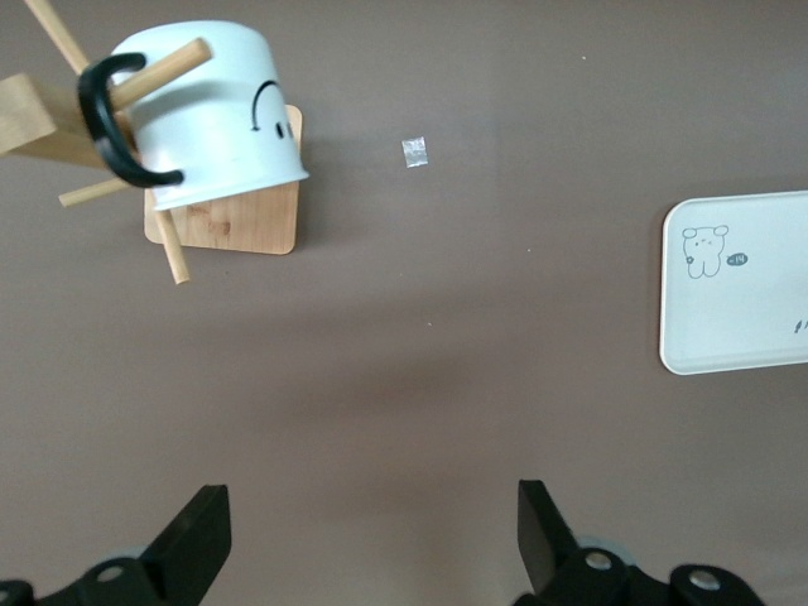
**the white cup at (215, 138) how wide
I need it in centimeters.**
9.9 cm

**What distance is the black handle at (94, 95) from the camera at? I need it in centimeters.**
21.6 cm

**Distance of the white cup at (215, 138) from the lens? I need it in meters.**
0.249 m

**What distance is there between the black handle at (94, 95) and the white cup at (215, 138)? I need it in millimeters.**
54 mm

